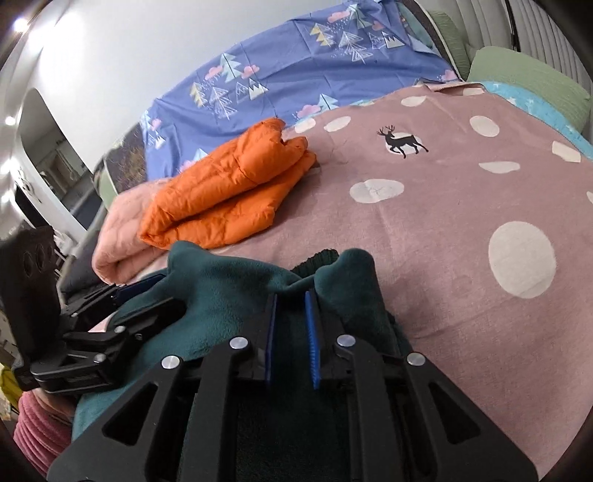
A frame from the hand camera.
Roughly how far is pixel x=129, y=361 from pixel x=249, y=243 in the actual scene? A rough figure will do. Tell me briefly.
Just about 184 millimeters.
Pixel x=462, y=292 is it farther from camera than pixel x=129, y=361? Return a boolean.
True
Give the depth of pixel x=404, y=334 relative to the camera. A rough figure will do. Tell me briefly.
125 millimeters from the camera.
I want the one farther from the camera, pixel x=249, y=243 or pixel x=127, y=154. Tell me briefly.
Pixel x=127, y=154 is deeper.
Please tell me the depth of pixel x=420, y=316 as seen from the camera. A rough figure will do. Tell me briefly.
128 millimeters or so.
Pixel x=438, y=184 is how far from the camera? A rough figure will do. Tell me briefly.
Approximately 223 millimeters.
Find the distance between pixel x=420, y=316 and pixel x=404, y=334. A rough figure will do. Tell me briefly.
Around 17 millimeters.
